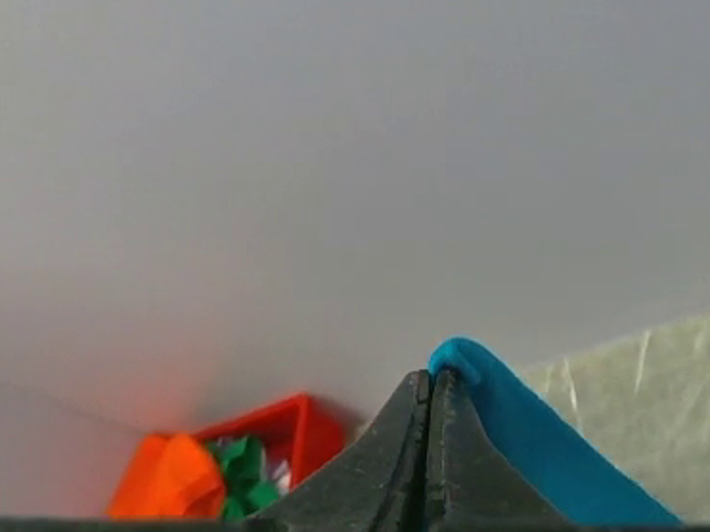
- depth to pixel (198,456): 90.9 centimetres
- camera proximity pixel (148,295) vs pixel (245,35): Pixel (245,35)
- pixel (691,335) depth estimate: 65.8 centimetres
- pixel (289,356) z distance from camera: 83.2 centimetres
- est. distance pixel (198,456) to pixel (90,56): 52.7 centimetres
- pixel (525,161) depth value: 54.4 centimetres
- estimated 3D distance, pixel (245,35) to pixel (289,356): 41.9 centimetres
